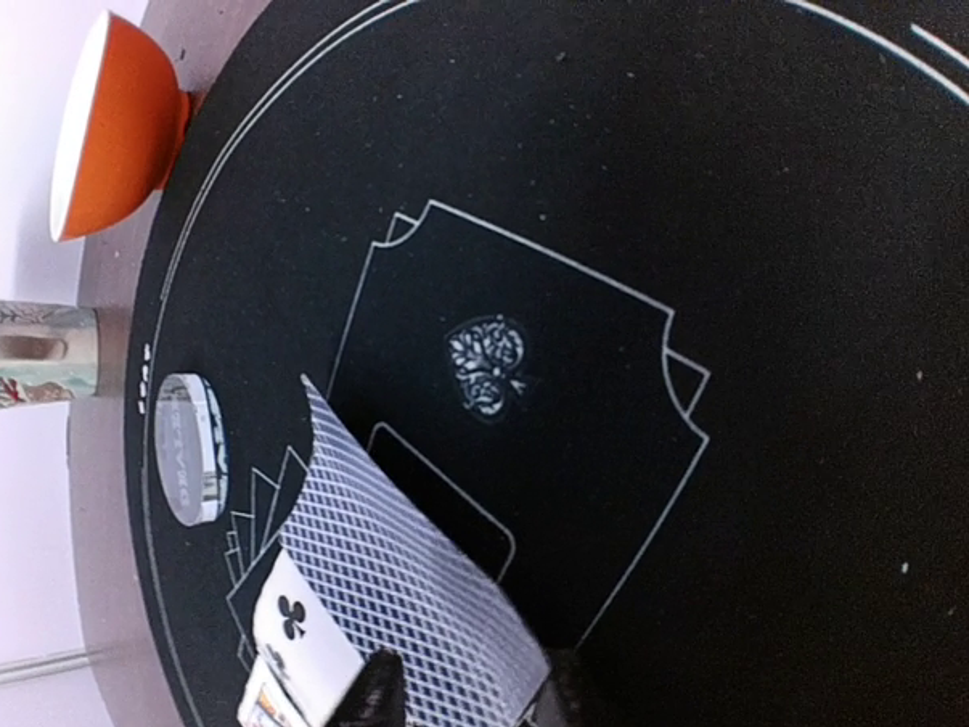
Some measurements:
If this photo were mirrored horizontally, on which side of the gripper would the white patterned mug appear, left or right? Right.
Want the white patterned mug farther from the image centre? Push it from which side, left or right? Right.
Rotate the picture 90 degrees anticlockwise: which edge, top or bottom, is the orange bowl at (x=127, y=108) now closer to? Bottom.
